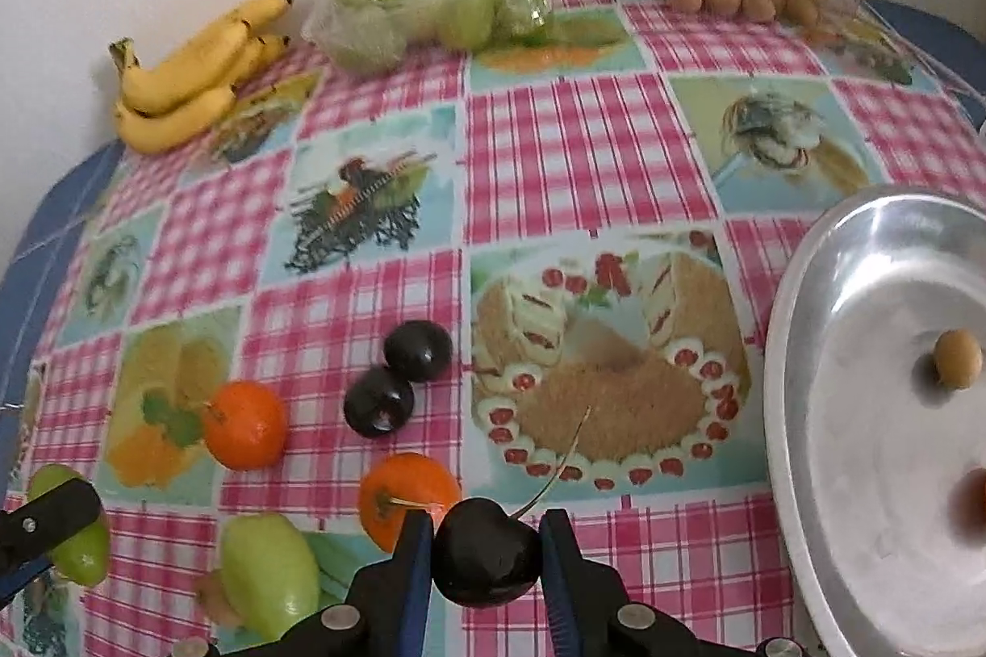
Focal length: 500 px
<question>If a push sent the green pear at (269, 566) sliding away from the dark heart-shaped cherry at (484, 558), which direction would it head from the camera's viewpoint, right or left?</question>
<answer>Left</answer>
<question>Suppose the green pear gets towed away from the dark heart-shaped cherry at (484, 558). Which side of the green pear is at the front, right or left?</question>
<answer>Left</answer>
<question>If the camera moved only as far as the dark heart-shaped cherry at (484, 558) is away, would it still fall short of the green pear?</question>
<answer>Yes</answer>
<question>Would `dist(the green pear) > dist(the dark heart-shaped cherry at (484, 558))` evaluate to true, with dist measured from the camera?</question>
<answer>Yes</answer>
